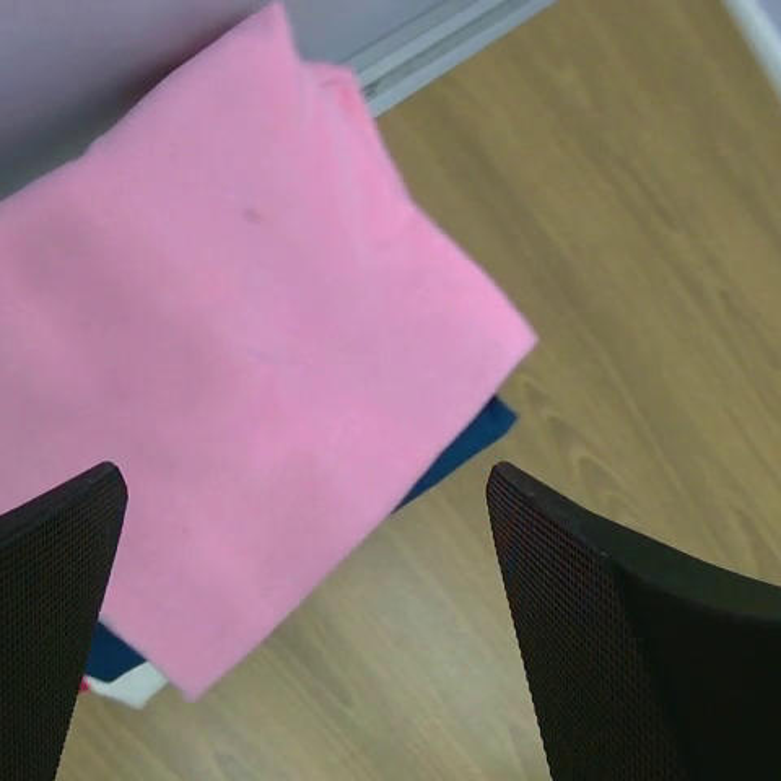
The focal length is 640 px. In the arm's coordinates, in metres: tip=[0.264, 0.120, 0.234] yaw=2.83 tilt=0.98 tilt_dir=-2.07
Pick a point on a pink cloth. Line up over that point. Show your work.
Pink cloth: at (218, 308)
Going straight down, the gripper lands at: (241, 467)
Offset right in the image ≈ -0.010 m
Offset up in the image ≈ 0.064 m
Image right, in the arm's axes = (cos(yaw), sin(yaw)) = (cos(2.83), sin(2.83)) = (-0.952, 0.307)
Image up, in the arm's axes = (-sin(yaw), cos(yaw)) = (-0.307, -0.952)
Move = offset right × image right + offset up × image up = -0.010 × (-0.952, 0.307) + 0.064 × (-0.307, -0.952) = (-0.010, -0.064) m
Goal = tip + move = (0.264, 0.120) + (-0.010, -0.064) = (0.254, 0.056) m
Length of the move = √((-0.010)² + (-0.064)²) = 0.065 m
Already lined up (within 0.02 m)? 0.065 ≥ 0.02, so no
